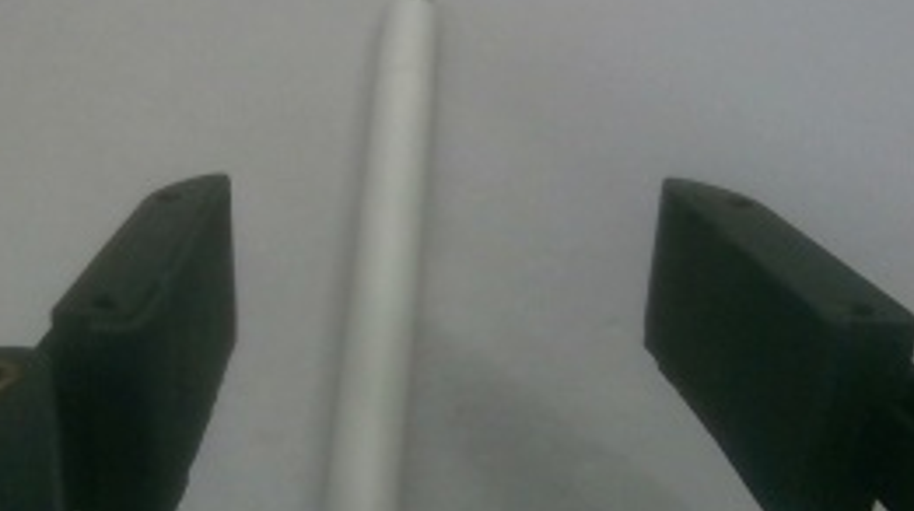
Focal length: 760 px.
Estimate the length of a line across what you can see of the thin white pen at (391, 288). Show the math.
True size ≈ 1.3 cm
Edge pixels: (350, 285), (417, 291)
Size in pixels = √((417 − 350)² + (291 − 285)²) = 67 px
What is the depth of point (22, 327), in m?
0.15
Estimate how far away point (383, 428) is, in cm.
13.5
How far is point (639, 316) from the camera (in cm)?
15.0
